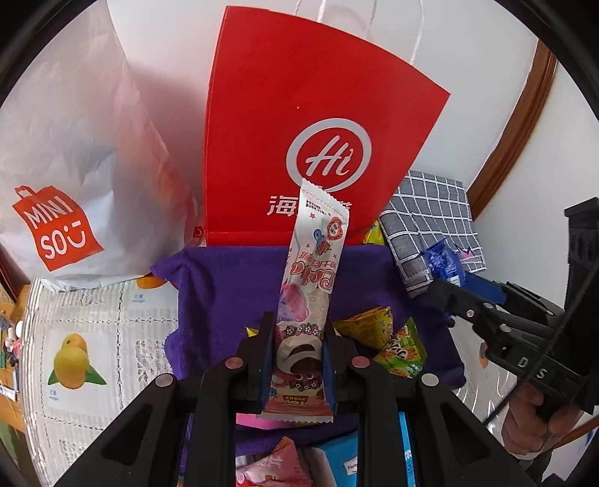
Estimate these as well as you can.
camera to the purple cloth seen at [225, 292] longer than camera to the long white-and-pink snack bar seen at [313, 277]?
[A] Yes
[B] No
[A] Yes
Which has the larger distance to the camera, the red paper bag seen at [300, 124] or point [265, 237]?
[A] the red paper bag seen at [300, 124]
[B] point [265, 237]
[B] point [265, 237]
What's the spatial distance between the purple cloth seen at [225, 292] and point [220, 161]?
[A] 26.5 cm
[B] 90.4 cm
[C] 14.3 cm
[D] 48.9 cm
[C] 14.3 cm
